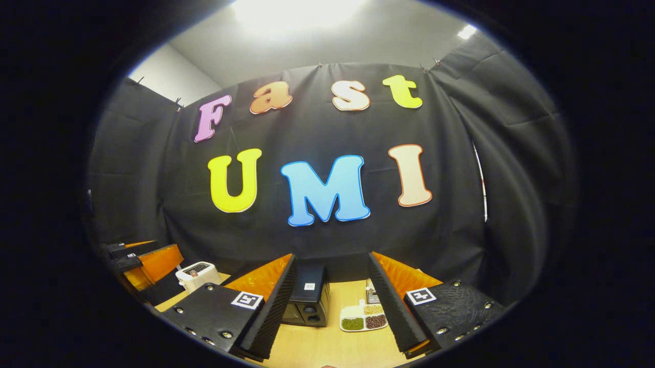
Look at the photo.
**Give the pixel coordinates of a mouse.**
I'd need a view that shows the mouse, and this one doesn't.

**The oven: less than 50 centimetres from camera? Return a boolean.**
True

